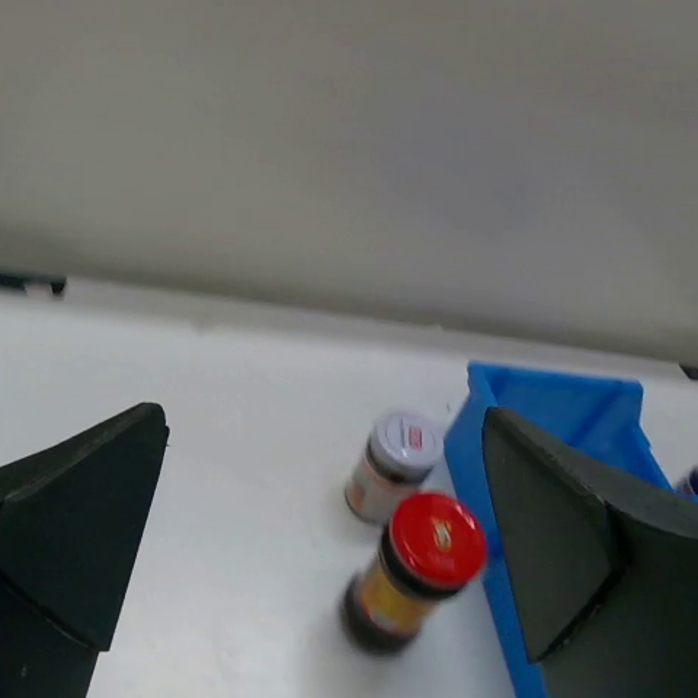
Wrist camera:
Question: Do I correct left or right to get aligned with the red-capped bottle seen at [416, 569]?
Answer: right

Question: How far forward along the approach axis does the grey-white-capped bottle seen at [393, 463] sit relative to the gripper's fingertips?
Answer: 145 mm

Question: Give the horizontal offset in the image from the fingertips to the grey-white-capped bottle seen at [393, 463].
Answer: right by 47 mm

